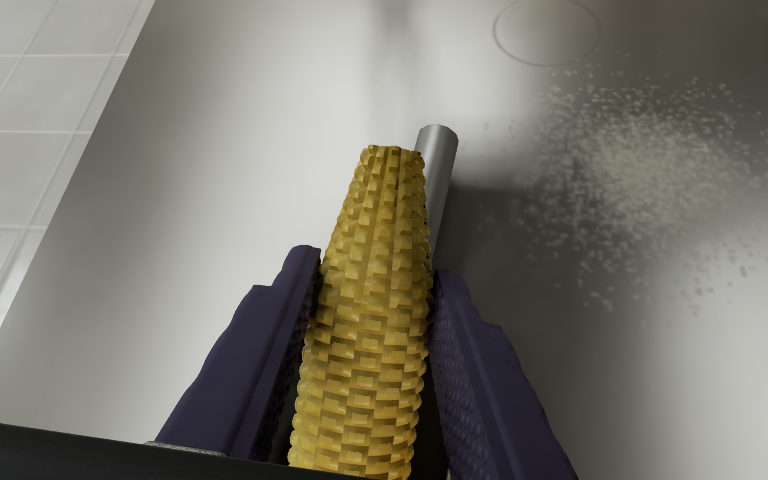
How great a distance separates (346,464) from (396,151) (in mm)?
105

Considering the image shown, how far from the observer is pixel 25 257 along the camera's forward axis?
1.401 metres

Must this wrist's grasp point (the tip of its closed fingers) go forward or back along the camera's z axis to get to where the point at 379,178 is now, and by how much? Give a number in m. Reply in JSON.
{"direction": "back", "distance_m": 0.021}

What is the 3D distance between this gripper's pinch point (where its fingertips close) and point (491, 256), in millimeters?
96

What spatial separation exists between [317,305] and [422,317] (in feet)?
0.120

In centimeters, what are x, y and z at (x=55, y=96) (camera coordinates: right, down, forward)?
(-103.3, -45.1, 169.7)

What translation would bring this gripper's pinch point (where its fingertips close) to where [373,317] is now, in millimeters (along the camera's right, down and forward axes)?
(1, 7, -33)

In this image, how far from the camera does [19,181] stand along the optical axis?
1534 millimetres

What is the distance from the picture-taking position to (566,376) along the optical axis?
0.247m

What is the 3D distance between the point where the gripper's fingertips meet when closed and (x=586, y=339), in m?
0.114

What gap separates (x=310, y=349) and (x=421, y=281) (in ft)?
0.148

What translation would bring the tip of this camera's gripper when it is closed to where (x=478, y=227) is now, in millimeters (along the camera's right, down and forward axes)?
(55, -25, 83)

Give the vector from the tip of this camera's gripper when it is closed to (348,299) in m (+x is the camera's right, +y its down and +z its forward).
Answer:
(-0.008, 0.001, -0.031)

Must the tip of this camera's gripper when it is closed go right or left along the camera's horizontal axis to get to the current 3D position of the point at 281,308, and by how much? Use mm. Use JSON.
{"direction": "left", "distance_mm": 23}

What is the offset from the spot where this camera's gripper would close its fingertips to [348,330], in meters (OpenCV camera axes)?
(-0.007, 0.011, -0.033)

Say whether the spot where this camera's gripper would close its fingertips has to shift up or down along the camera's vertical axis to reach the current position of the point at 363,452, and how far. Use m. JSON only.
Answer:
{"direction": "down", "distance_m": 0.050}

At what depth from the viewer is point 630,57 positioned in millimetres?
341

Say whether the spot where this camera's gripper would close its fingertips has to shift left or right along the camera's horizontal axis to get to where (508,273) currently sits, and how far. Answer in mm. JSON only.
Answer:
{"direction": "right", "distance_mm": 68}

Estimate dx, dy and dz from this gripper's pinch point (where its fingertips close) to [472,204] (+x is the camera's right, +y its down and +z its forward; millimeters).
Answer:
(53, -38, 91)

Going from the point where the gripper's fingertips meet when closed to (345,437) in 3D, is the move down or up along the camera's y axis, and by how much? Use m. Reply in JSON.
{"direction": "down", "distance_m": 0.046}
